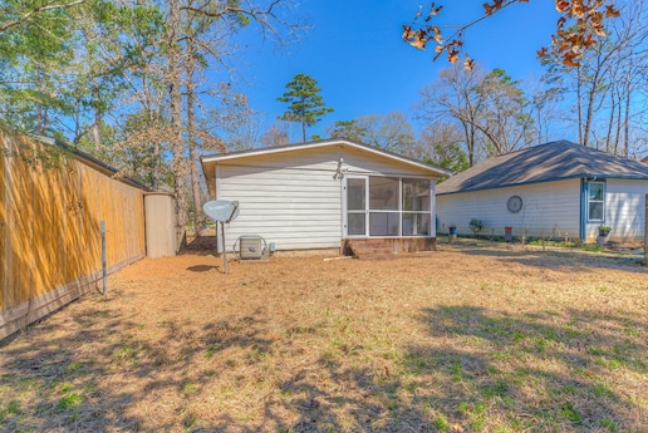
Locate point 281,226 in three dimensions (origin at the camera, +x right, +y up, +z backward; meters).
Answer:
(-1.17, -0.29, -9.06)

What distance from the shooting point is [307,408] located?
2.26 meters

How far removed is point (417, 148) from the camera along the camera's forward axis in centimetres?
2919

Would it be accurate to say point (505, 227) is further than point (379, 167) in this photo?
Yes

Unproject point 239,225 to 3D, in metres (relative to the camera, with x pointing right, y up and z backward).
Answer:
(-2.27, -0.24, -8.71)

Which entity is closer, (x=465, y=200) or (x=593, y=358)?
(x=593, y=358)

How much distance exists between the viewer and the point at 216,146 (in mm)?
10801

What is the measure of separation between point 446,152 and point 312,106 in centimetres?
1186

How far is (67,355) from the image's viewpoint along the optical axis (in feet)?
10.0

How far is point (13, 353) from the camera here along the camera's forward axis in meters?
3.04

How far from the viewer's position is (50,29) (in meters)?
3.40

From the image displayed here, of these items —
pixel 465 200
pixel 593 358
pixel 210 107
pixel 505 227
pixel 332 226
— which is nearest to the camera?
pixel 593 358

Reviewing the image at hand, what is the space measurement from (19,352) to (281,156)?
6.79 meters

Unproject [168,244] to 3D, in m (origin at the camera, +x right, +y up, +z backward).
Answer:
(-4.60, -0.83, -9.66)

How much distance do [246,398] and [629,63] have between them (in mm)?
18602

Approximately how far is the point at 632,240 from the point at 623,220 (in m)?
0.87

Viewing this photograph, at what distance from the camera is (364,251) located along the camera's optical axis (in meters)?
9.29

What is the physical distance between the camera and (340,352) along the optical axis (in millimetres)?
3081

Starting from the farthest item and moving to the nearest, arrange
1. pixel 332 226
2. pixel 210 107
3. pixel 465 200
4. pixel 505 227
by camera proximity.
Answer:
pixel 465 200, pixel 505 227, pixel 210 107, pixel 332 226

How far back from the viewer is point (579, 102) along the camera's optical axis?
2043cm

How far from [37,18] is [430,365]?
4.99m

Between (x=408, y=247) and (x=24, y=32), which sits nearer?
(x=24, y=32)

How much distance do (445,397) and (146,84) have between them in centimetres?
904
